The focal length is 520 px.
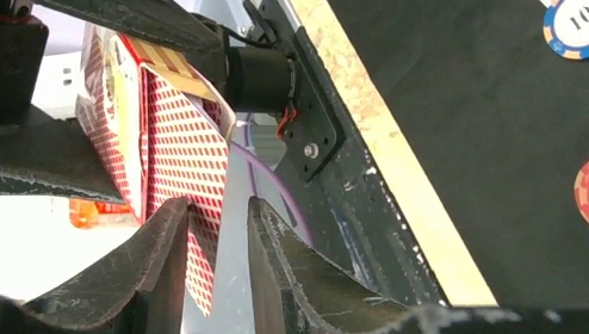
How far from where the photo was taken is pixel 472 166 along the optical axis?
1.118 ft

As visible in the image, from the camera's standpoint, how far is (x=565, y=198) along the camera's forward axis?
291 mm

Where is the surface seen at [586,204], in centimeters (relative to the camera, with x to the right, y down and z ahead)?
(13.7, 1.7, 26.9)

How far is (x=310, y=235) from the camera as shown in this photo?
111 mm

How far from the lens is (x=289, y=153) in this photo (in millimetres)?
515

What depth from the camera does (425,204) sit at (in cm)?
37.6

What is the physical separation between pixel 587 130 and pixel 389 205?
0.15 meters

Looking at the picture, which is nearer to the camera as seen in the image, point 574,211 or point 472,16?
point 574,211

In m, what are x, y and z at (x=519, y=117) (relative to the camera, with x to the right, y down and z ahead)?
(0.125, -0.028, 0.311)

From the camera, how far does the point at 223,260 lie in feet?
2.16

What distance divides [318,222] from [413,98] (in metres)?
0.15

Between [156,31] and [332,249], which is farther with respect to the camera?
[156,31]

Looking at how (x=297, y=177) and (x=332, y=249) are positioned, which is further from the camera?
(x=297, y=177)

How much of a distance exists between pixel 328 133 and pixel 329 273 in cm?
36.4

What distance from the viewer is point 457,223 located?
0.35 metres

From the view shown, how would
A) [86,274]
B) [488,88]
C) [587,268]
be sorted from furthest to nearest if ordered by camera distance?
[488,88], [587,268], [86,274]

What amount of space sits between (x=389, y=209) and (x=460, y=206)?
64 millimetres

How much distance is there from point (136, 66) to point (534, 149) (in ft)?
0.77

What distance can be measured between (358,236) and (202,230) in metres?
0.30

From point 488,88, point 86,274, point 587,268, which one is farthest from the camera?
point 488,88

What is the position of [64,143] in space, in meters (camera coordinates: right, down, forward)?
(-0.094, -0.009, 0.201)

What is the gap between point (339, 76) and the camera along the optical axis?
45.5 centimetres

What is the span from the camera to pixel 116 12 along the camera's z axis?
0.15 meters
